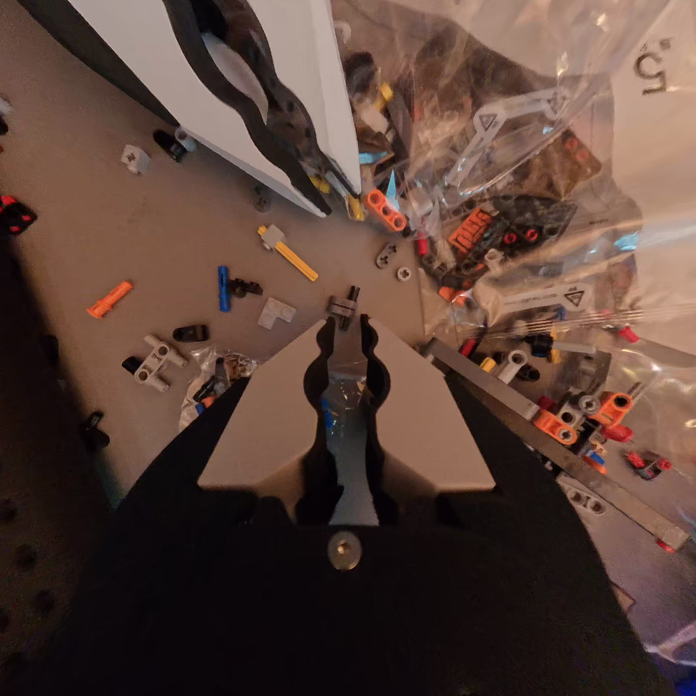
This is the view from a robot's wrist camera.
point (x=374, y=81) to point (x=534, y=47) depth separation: 2.2 cm
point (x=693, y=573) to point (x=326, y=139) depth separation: 4.6 cm
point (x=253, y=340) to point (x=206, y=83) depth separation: 5.7 cm
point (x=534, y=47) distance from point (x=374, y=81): 7.1 cm
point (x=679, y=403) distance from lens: 15.0 cm
